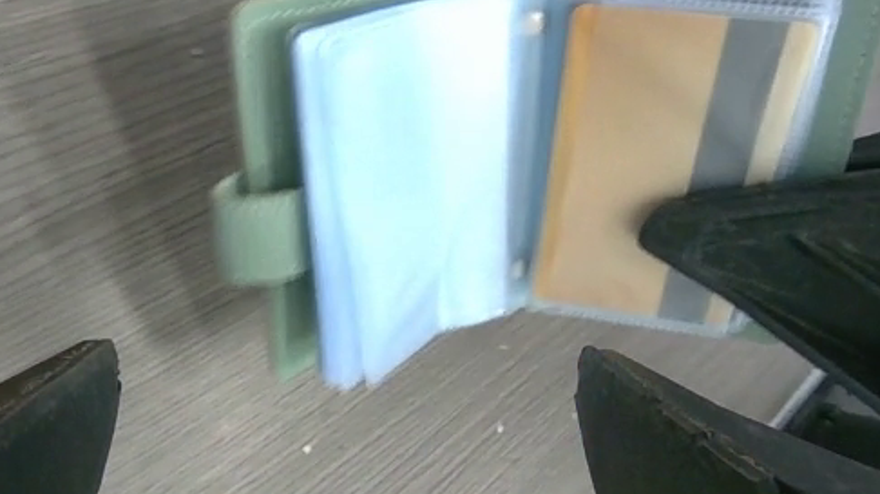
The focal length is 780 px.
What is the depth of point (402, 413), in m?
0.286
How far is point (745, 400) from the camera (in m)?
0.450
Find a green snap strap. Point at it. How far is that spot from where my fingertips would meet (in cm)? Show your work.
Where the fingertips would meet: pixel (341, 359), depth ≈ 14.9 cm
Green snap strap: pixel (259, 219), depth ≈ 17.5 cm
Ahead = object depth - fingertip depth = 17.5 - 14.9 = 2.6 cm
Right of the fingertips ≈ -1.9 cm
Down from the fingertips ≈ -2.8 cm
Distance = √(ahead² + right² + down²) = √(2.6² + (-1.9)² + (-2.8)²) = 4.3 cm
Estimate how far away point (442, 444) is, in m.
0.300
